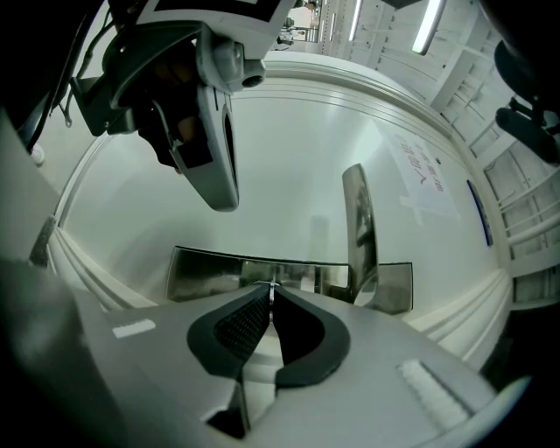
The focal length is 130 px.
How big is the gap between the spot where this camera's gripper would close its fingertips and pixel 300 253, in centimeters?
5.6

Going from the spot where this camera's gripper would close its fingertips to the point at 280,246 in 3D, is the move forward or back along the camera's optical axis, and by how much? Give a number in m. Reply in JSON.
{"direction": "forward", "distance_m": 0.047}

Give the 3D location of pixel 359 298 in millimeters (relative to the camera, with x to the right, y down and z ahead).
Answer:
(57, 56, 77)

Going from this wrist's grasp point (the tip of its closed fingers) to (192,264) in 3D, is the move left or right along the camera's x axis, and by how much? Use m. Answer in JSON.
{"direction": "left", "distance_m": 0.099}

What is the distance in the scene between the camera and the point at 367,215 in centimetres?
9.3

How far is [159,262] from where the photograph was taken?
0.139 m

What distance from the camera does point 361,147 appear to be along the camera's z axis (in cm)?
22.7

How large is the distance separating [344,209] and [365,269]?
10.8cm

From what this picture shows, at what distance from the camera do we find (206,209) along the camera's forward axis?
0.169 m

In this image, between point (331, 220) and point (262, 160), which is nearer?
point (331, 220)

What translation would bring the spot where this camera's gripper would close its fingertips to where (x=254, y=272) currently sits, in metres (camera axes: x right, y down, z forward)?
(-0.020, 0.005, 0.033)

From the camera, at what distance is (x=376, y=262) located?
0.078 m

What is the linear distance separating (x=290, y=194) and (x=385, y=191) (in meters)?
0.167

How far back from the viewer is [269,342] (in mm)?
104

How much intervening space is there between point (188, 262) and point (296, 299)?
0.136 m

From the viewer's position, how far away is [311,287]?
133mm

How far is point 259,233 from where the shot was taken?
0.158 metres

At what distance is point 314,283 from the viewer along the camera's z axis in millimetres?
134

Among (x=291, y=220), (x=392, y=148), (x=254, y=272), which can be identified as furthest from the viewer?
(x=392, y=148)

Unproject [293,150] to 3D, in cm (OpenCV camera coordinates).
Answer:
(2.6, -12.2, 21.3)

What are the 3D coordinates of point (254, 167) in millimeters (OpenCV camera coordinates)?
(-38, -83, 197)

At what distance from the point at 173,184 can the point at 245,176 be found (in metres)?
0.128

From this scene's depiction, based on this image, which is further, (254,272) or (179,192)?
(179,192)

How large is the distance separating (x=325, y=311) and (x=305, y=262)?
7.8 centimetres

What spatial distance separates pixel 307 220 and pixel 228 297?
12.3 centimetres

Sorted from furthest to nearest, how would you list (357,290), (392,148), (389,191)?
1. (392,148)
2. (389,191)
3. (357,290)

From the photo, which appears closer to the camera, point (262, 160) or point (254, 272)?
point (254, 272)
